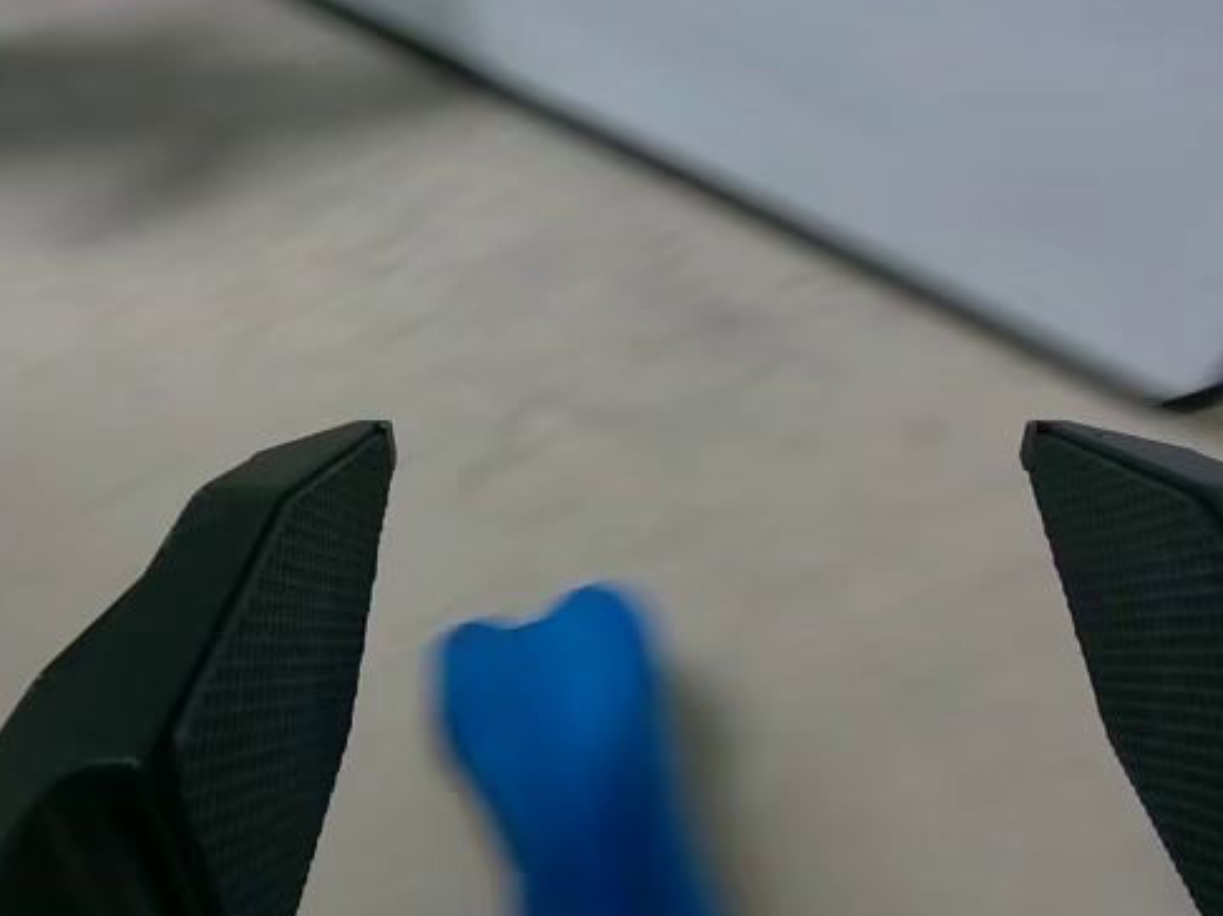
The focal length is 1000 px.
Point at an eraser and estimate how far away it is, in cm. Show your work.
Pixel: (572, 756)
Opposite edges: (486, 812), (672, 765)
Span in pixels = sqrt((672 - 486)^2 + (812 - 765)^2) = 192 px
Real span ≈ 2.7 cm
Depth = focal length * real span / span in pixels = 1000 * 2.7 / 192 = 14.1 cm
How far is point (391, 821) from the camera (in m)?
0.142
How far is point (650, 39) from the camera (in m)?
0.236
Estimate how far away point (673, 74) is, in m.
0.237
